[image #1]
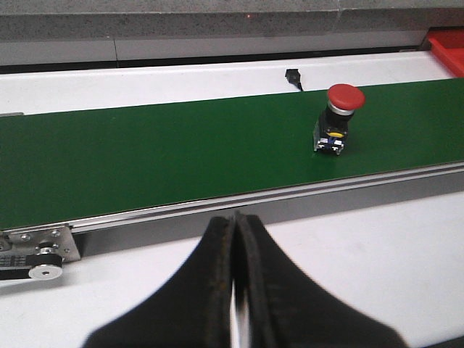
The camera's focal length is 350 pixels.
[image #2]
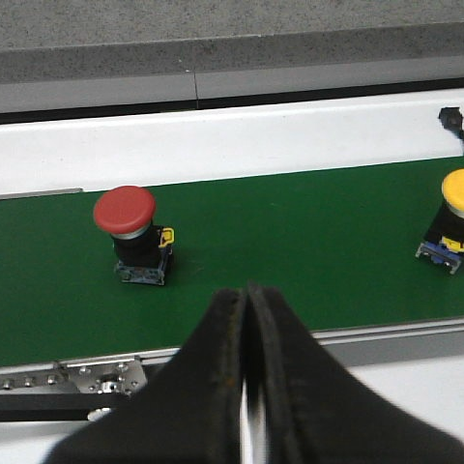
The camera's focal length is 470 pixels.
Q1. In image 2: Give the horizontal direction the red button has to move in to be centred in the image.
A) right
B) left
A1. A) right

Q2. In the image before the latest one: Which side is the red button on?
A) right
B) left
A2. A) right

